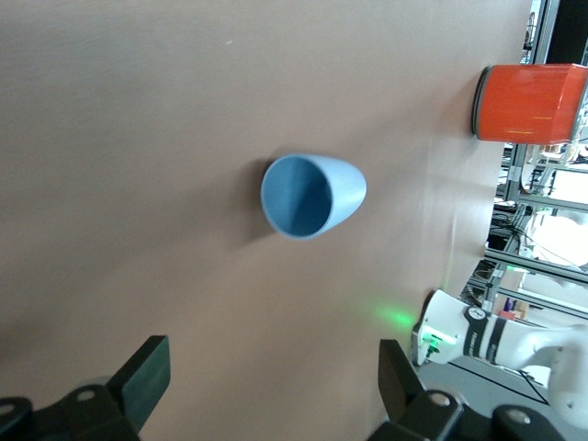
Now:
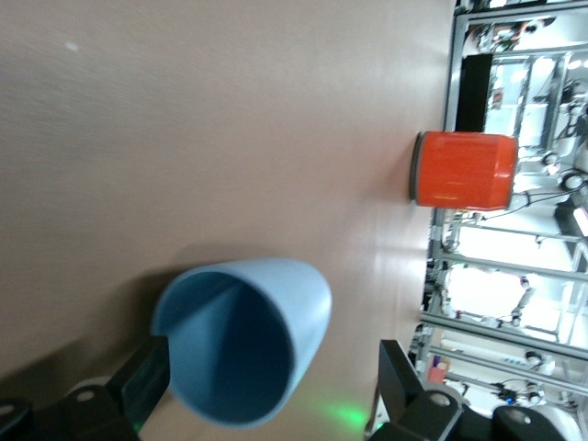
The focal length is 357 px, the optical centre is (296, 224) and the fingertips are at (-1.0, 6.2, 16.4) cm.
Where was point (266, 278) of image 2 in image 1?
[326, 166]
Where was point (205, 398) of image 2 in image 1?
[285, 227]
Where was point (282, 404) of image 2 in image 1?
[325, 232]
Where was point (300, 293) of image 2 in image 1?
[344, 179]
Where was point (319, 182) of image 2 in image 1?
[369, 114]
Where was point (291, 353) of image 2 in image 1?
[331, 205]
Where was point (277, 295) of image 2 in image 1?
[330, 175]
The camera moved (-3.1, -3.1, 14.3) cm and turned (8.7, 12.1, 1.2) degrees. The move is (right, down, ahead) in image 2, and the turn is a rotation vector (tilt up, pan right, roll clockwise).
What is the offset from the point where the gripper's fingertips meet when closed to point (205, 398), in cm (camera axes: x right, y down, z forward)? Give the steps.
Same point in image 1: (285, 227)
Lens distortion: small
Corrected for the turn = (285, 227) rotated by (-8.7, -12.1, -1.2) degrees = (208, 284)
Shift in y = 284 - 398 = -114 px
Pixels from centre = 284 - 224 = 60 px
Depth = (focal length × move down - pixels from centre × move ahead) / shift = (357 × (-3.1) - 60 × 14.3) / (-114) = (-1106.7 - 858) / (-114) = -1964.7 / (-114) = 17.2 cm
Right of the camera = (x - centre x) × depth / focal length = (205 - 296) × 17.2 / 357 = -4.4 cm
Down from the camera = (y - centre y) × depth / focal length = (398 - 224) × 17.2 / 357 = 8.4 cm
From the fingertips = (right, down, depth) - fingertips = (-4.4, 8.4, 17.2) - (-1.0, 6.2, 16.4) = (-3.4, 2.2, 0.8) cm
Would the fingertips close on that exact spot? no
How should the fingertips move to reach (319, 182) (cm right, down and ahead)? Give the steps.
Same point in image 1: (369, 114)
Lens distortion: small
Corrected for the turn = (369, 114) rotated by (-8.7, -12.1, -1.2) degrees = (290, 172)
Shift in x = 290 - 319 = -29 px
Pixels from centre = 290 - 296 = -6 px
Depth = (focal length × move right - pixels from centre × move ahead) / shift = (357 × (-3.1) - (-6) × 14.3) / (-29) = (-1106.7 - (-85.8)) / (-29) = -1020.9 / (-29) = 35.2 cm
Right of the camera = (x - centre x) × depth / focal length = (319 - 296) × 35.2 / 357 = 2.3 cm
Down from the camera = (y - centre y) × depth / focal length = (182 - 224) × 35.2 / 357 = -4.1 cm
From the fingertips = (right, down, depth) - fingertips = (2.3, -4.1, 35.2) - (-1.0, 6.2, 16.4) = (3.3, -10.3, 18.8) cm
Would the fingertips close on that exact spot? no
